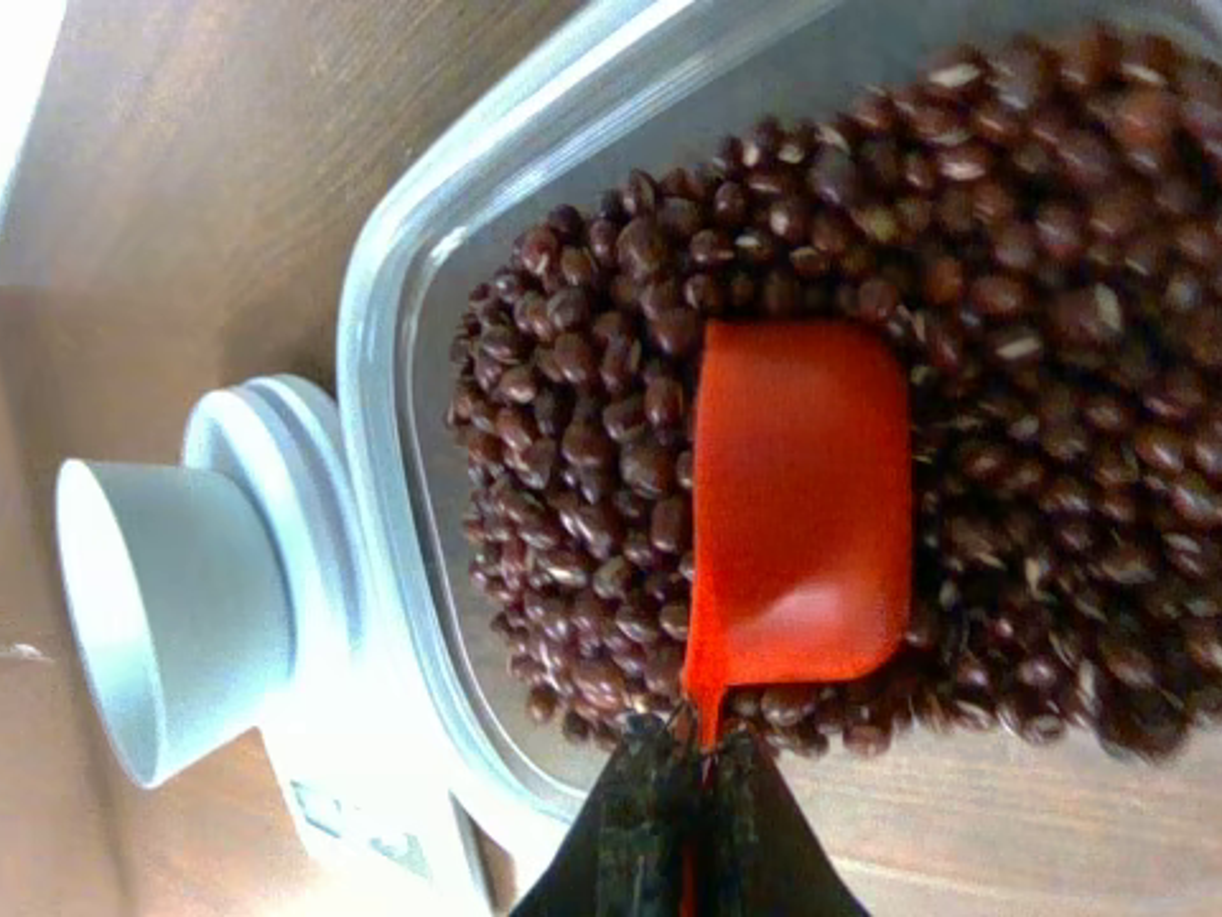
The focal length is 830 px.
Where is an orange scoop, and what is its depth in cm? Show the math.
Location: (800, 597)
Endpoints: (696, 531), (910, 540)
Span in pixels = sqrt((910 - 696)^2 + (540 - 531)^2) = 214 px
Physical span: about 2.6 cm
Depth = focal length * physical span / span in pixels = 830 * 2.6 / 214 = 10.1 cm
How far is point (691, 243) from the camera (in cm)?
12.3
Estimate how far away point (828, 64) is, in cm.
9.9
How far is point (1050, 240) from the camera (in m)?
0.10
